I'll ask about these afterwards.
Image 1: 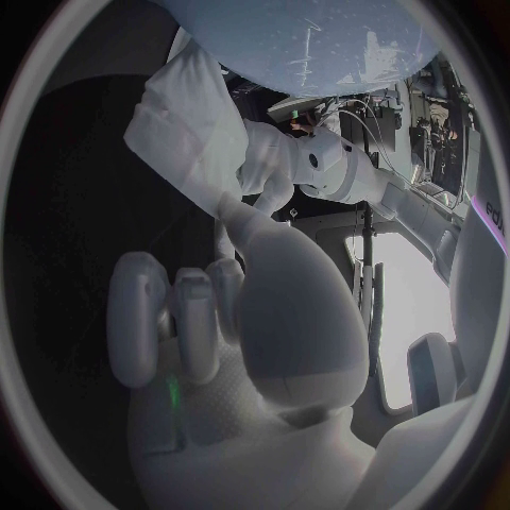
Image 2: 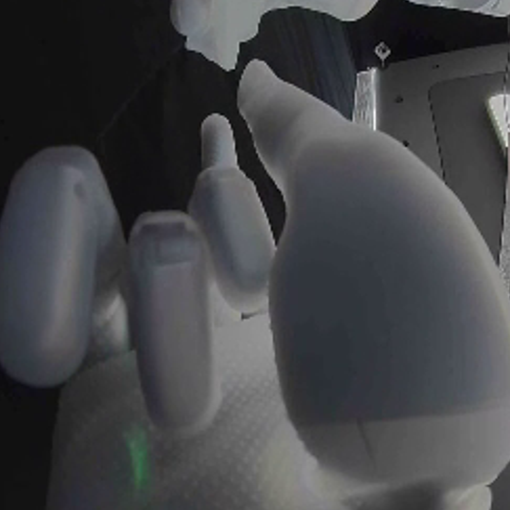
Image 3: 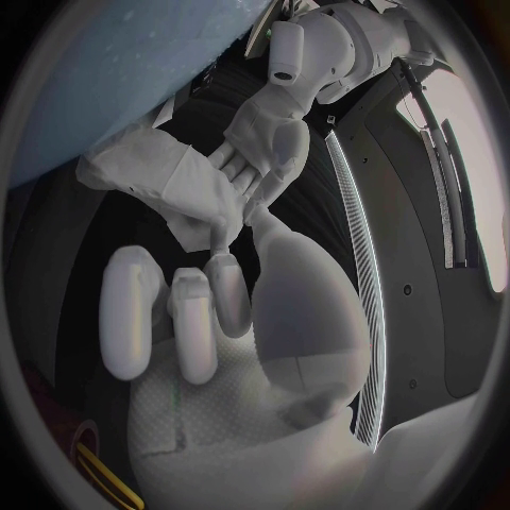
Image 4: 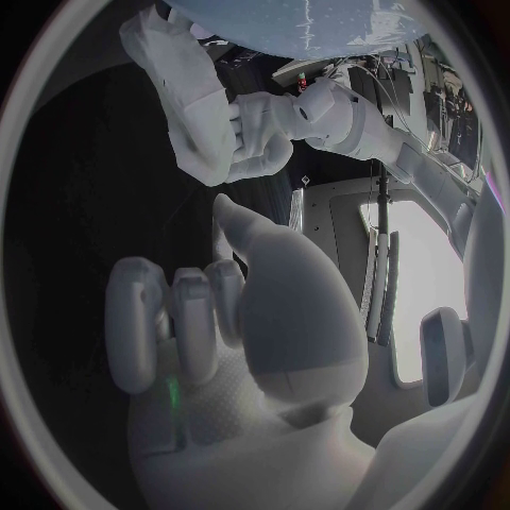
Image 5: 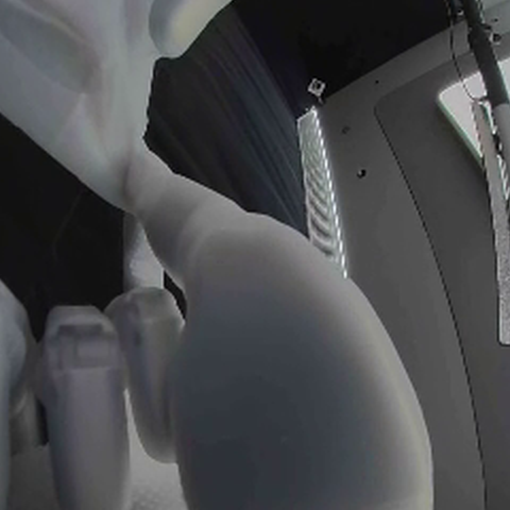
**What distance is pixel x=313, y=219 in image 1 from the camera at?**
267.5 centimeters

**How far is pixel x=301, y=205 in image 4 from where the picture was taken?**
244.6 centimeters

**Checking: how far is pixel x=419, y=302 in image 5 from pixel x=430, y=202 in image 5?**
50.6 centimeters

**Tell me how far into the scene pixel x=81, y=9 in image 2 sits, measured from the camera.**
39.7 centimeters

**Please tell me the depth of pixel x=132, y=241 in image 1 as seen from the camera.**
38.1 centimeters

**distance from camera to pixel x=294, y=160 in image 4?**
252.6 centimeters

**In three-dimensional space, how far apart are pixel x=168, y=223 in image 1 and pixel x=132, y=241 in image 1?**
18.1 centimeters

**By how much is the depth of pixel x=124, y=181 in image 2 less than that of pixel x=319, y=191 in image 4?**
191.1 centimeters

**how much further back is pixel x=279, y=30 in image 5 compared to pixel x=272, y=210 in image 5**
96.8 centimeters

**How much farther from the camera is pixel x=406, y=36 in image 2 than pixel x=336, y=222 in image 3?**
92.8 centimeters

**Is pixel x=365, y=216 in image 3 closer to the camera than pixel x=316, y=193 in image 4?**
yes

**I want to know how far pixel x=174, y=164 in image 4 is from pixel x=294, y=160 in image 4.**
261.5 centimeters

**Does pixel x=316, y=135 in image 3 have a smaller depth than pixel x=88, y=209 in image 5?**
no

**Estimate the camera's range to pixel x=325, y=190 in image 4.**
236.3 centimeters

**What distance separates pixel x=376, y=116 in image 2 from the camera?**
211.8 centimeters

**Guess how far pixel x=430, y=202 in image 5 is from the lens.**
149.1 centimeters

